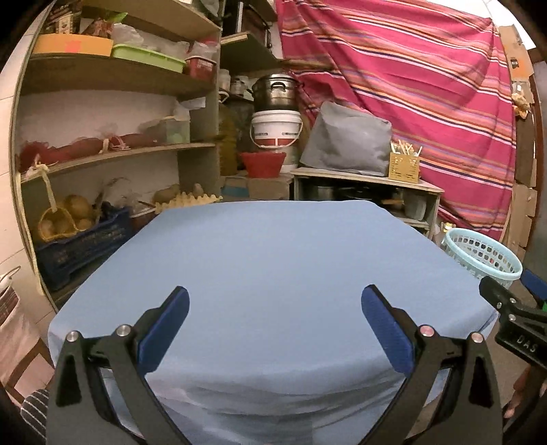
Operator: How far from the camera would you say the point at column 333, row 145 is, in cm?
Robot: 102.5 cm
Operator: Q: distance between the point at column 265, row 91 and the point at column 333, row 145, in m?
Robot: 0.508 m
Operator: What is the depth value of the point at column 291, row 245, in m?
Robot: 0.416 m
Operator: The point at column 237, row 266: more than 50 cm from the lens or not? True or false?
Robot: false
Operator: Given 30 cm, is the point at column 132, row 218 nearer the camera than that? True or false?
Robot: false
